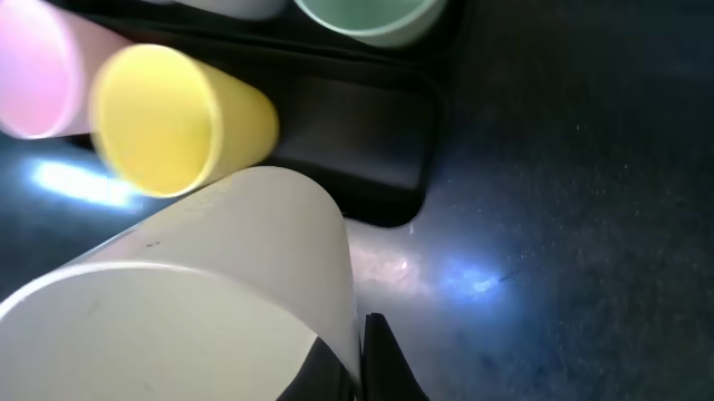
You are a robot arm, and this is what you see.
Is pixel column 56, row 142 more remote from the camera than pixel column 562, row 257? Yes or no?
yes

Which is further into the scene, pixel column 179, row 59 or pixel column 436, row 133?
Seen from the camera, of pixel column 179, row 59 and pixel column 436, row 133 the further one is pixel column 436, row 133.

What's the depth to pixel column 475, row 56? A rough figure will do.
Pixel column 475, row 56 appears at a camera distance of 0.21 meters.

From the camera, how far is pixel column 596, row 351? A rough figure will do.
Along the camera's viewing axis, pixel column 596, row 351 is 0.23 meters out.

Pixel column 179, row 59 and pixel column 436, row 133: distance? A rough figure will do.
From pixel column 179, row 59 to pixel column 436, row 133 it is 0.14 meters.

How far do you reckon pixel column 56, row 142 is from pixel column 596, row 351? A rough figure will do.
In the real scene, pixel column 56, row 142 and pixel column 596, row 351 are separated by 0.42 meters, point to point.

Work out how far pixel column 271, row 27 is from the camera's viewpoint. A rough figure will do.
The estimated depth of pixel column 271, row 27 from the camera is 0.22 meters.

